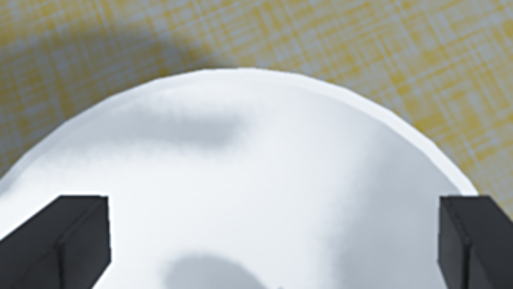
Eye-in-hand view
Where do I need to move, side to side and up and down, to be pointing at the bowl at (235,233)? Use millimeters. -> 15 millimeters left / 22 millimeters down.
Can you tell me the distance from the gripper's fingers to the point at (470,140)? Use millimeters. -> 84 millimeters.
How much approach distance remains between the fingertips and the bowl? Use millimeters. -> 51 millimeters.
